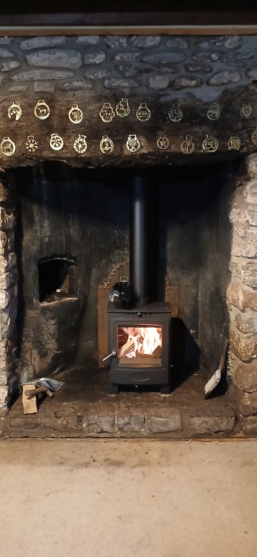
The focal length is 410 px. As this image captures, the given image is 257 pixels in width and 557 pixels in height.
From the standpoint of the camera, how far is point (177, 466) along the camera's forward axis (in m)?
2.15

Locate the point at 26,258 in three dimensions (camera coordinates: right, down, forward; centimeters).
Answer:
(-66, -13, 266)

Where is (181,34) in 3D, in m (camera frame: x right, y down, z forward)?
(0.28, -1.26, 2.12)

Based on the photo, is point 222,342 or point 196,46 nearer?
point 196,46

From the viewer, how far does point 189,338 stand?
309 centimetres

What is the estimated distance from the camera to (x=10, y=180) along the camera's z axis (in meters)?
2.46

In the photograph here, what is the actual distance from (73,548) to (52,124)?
6.53ft

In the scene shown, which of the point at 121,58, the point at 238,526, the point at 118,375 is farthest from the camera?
the point at 118,375

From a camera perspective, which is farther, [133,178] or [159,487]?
[133,178]

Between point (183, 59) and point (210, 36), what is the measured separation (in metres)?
0.18

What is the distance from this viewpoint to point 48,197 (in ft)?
9.04

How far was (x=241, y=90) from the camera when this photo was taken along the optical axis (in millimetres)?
2195

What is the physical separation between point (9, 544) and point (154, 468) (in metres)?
0.78

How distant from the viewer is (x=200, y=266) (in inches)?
120

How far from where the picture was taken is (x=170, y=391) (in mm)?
2691

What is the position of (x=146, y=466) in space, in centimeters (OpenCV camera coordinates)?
(9, 99, 216)

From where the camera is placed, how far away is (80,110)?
7.08 ft

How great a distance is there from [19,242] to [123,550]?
179 centimetres

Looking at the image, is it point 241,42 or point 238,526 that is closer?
point 238,526

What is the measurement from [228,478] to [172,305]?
1295 millimetres

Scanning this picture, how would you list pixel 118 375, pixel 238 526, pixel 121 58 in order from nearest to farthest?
pixel 238 526 < pixel 121 58 < pixel 118 375

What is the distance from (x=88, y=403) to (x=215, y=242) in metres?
1.35

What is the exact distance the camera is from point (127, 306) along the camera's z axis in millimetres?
2596
